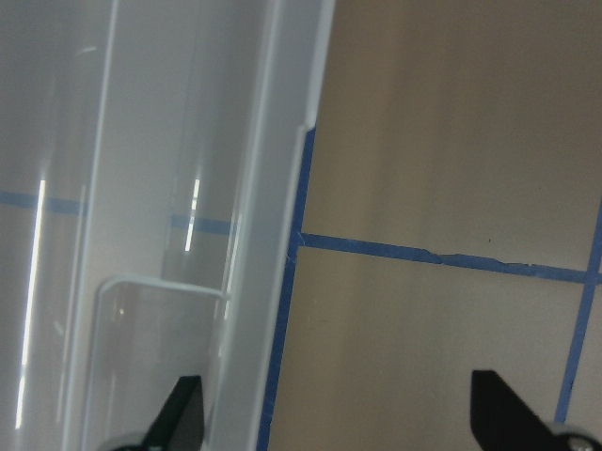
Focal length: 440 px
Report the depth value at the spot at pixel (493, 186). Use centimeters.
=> 33.0 cm
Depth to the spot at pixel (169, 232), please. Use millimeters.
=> 318 mm
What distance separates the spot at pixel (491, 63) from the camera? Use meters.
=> 0.319 m
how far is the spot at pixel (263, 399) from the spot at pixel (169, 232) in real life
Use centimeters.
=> 14.7 cm
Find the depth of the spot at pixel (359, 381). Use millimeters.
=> 341 mm
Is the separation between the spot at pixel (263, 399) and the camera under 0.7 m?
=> yes
